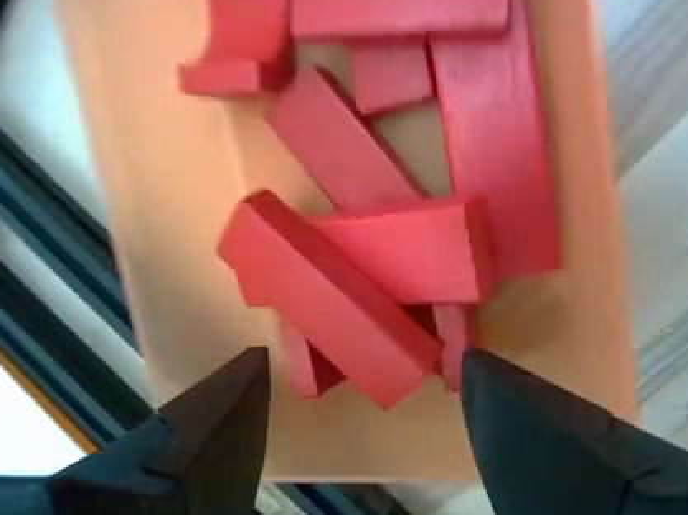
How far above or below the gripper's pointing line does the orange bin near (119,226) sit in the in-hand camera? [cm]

Up by 1.8 cm

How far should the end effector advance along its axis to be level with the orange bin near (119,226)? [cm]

Approx. 5.0 cm

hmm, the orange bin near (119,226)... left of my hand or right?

Left

